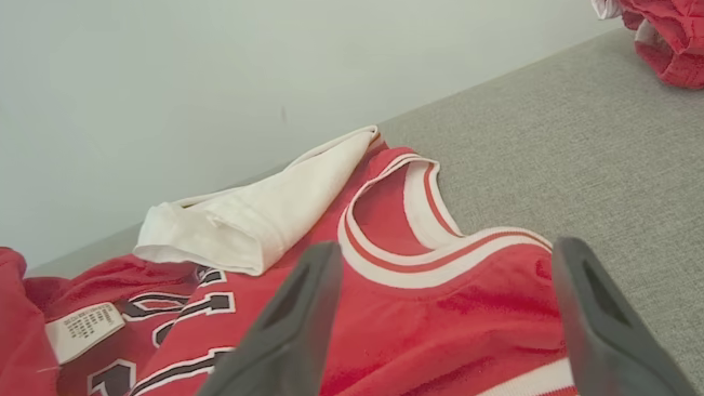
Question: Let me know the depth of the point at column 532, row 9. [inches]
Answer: Roughly 22 inches.

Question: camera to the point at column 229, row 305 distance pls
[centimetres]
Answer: Roughly 25 centimetres.

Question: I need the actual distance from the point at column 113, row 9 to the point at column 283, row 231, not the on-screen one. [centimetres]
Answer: Roughly 43 centimetres.

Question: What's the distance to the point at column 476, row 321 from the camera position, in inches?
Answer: Roughly 7 inches.

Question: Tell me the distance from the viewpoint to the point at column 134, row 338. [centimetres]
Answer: Roughly 28 centimetres.

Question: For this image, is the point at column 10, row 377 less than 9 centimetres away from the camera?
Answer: No.

